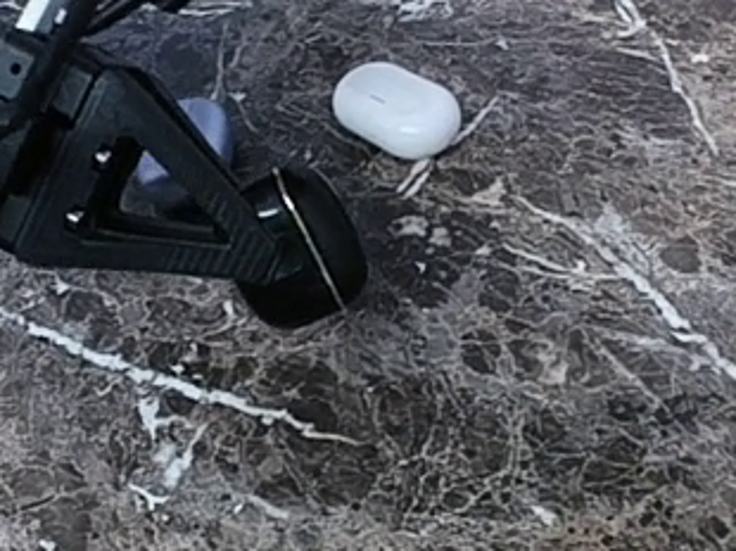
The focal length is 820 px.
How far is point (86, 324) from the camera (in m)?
0.352
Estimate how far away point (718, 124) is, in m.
0.321
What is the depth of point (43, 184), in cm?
23.8
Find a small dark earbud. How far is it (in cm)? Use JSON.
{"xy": [300, 210], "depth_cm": 26.6}
